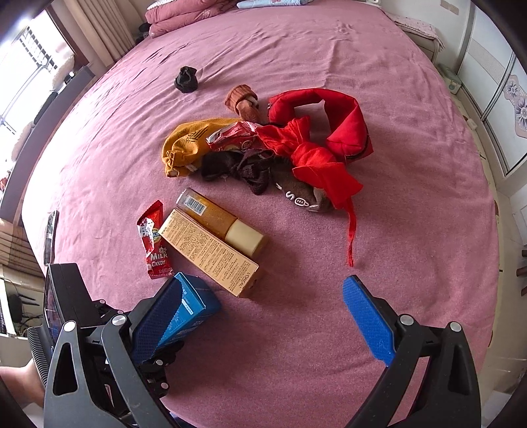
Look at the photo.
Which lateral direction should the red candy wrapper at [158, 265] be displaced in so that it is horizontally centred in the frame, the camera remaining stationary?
right
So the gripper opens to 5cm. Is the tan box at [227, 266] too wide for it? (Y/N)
N
